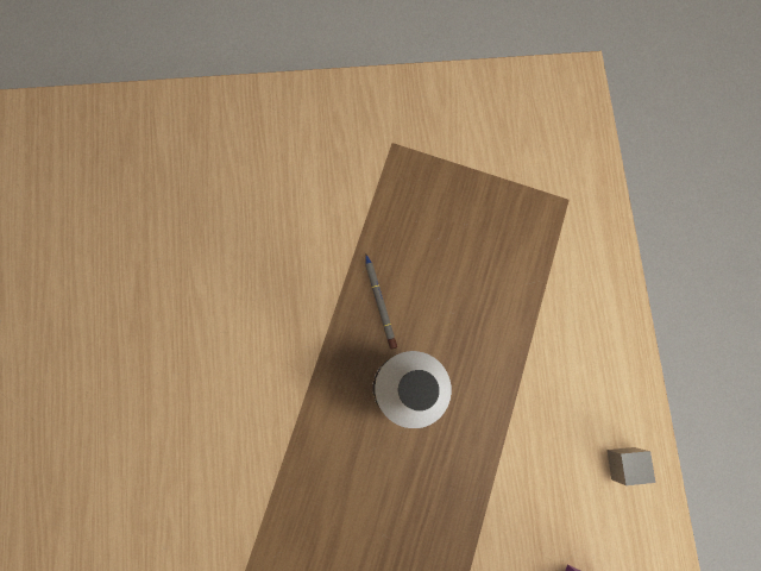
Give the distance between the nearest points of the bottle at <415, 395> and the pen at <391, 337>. ~8 millimeters
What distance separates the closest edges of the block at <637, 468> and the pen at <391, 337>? ~232 millimeters
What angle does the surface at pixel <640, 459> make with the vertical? ~90°
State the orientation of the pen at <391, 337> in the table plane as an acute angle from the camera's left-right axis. ~74°
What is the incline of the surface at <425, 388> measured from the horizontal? ~0°
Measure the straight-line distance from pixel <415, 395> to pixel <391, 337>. ~140 millimeters
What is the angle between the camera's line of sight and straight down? ~11°
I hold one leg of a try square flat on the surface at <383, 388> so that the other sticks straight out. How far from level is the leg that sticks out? ~34°
